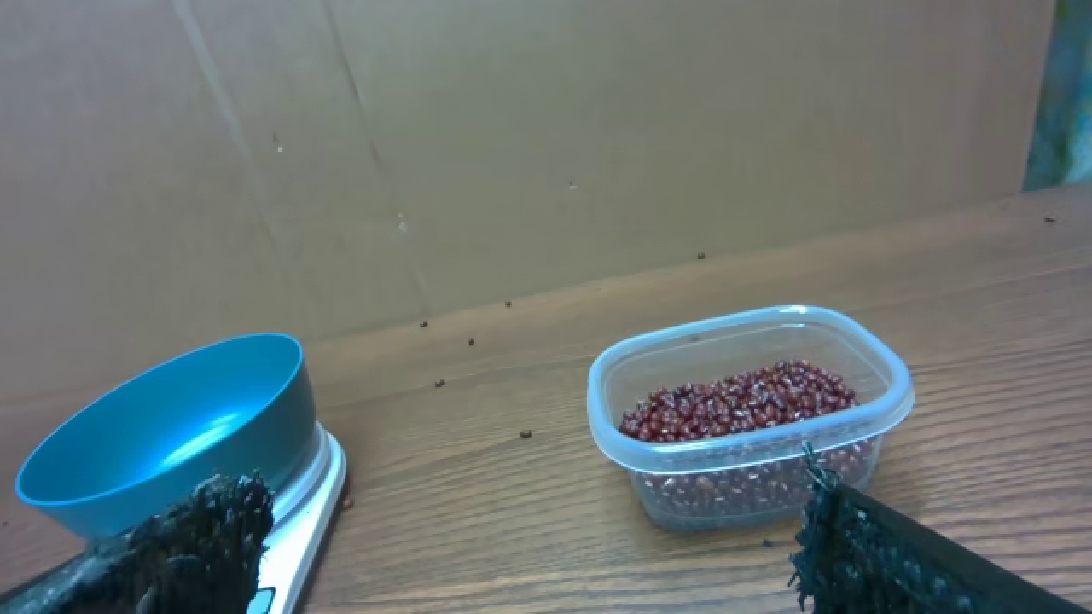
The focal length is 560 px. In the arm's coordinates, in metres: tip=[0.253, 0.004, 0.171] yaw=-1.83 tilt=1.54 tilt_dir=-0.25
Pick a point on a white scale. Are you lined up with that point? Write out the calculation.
White scale: at (309, 495)
Where the gripper would land if lowered straight down: below the image
Offset right in the image ≈ -0.194 m
Offset up in the image ≈ 0.198 m
Image right, in the arm's axes = (cos(yaw), sin(yaw)) = (cos(-1.83), sin(-1.83)) = (-0.256, -0.967)
Image up, in the arm's axes = (-sin(yaw), cos(yaw)) = (0.967, -0.256)
Move = offset right · image right + offset up · image up = -0.194 · (-0.256, -0.967) + 0.198 · (0.967, -0.256) = (0.241, 0.137) m
Target = tip + move = (0.253, 0.004) + (0.241, 0.137) = (0.494, 0.141) m
Distance to move = √(0.241² + 0.137²) = 0.277 m
Lined up (within 0.02 m)? 0.277 ≥ 0.02, so no
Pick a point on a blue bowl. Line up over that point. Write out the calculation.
Blue bowl: at (207, 417)
Where the gripper would land if lowered straight down: below the image
Offset right in the image ≈ -0.298 m
Offset up in the image ≈ 0.272 m
Image right, in the arm's axes = (cos(yaw), sin(yaw)) = (cos(-1.83), sin(-1.83)) = (-0.256, -0.967)
Image up, in the arm's axes = (-sin(yaw), cos(yaw)) = (0.967, -0.256)
Move = offset right · image right + offset up · image up = -0.298 · (-0.256, -0.967) + 0.272 · (0.967, -0.256) = (0.339, 0.219) m
Target = tip + move = (0.253, 0.004) + (0.339, 0.219) = (0.592, 0.223) m
Distance to move = √(0.339² + 0.219²) = 0.404 m
Lined up before the move (within 0.02 m)? 0.404 ≥ 0.02, so no
